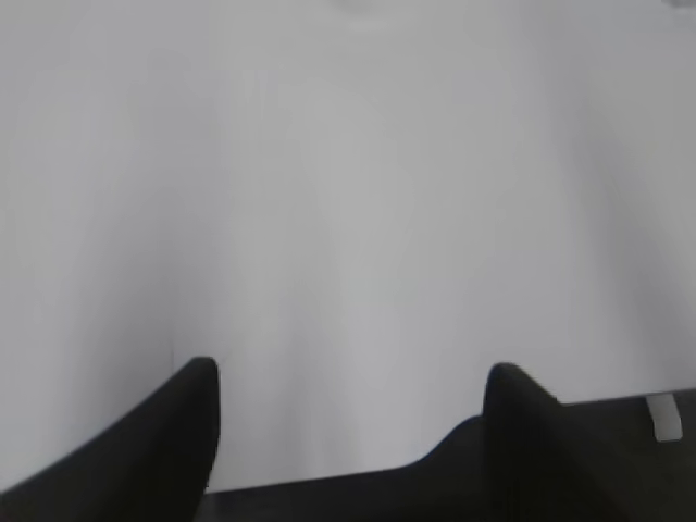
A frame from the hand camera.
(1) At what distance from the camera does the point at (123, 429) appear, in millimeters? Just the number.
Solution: 87
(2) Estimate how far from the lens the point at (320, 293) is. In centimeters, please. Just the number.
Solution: 35.5
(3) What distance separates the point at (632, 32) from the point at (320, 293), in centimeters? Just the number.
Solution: 39.7
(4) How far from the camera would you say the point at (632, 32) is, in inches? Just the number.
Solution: 19.9
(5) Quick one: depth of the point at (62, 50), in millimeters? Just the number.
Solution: 421
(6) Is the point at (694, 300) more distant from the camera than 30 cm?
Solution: yep
